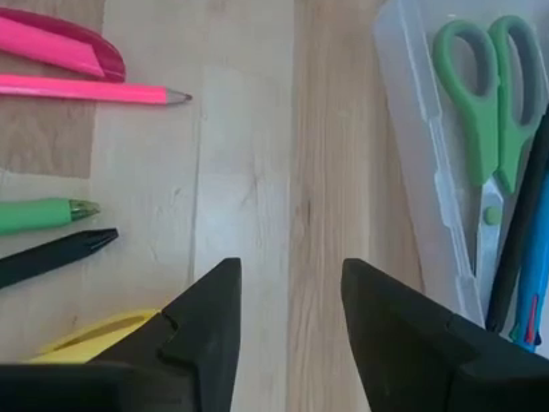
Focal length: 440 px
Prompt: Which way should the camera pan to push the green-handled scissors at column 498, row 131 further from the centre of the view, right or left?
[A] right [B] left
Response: [B]

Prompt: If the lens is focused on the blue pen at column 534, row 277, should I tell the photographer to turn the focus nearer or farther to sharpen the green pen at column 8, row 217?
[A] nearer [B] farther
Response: [A]

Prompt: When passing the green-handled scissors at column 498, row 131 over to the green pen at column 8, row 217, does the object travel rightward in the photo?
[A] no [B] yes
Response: [A]

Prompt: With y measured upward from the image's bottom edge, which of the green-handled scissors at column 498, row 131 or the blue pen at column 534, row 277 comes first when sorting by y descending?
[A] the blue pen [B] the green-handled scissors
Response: [B]

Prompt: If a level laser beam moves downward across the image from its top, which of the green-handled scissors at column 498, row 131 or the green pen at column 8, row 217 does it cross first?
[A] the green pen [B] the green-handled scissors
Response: [B]

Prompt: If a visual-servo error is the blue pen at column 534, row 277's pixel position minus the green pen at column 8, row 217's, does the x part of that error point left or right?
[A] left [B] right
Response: [B]

